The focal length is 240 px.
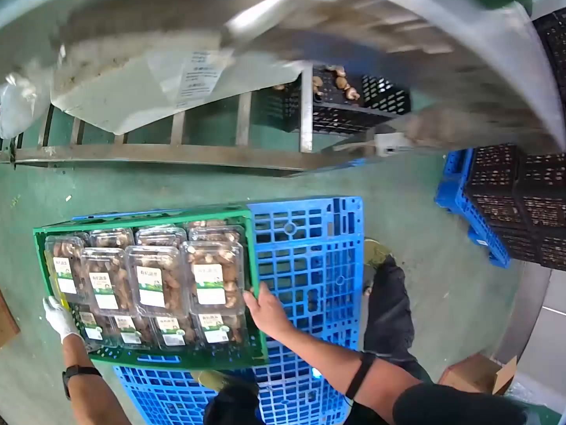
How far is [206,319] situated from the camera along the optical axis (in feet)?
1.770

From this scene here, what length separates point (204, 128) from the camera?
2.537 feet

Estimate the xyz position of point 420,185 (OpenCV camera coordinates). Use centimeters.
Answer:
(64.9, -11.7, 100.2)

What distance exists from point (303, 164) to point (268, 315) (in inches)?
13.03

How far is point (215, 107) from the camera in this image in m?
0.761

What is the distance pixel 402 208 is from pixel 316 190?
428 millimetres

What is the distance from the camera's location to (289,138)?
2.773 feet

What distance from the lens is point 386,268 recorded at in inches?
33.06

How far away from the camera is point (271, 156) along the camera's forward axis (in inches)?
19.89

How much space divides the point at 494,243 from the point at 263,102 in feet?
5.015

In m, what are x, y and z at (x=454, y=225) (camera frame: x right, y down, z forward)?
(0.965, 0.087, 1.101)

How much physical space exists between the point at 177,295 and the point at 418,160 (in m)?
1.082

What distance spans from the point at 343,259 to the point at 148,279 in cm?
60.0

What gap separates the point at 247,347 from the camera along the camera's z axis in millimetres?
593

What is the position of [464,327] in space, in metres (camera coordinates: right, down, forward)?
(1.529, 0.993, 1.424)

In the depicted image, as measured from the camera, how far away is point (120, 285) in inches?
17.47

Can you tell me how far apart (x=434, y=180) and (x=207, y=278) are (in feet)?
3.598

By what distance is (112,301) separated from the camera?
1.363 feet
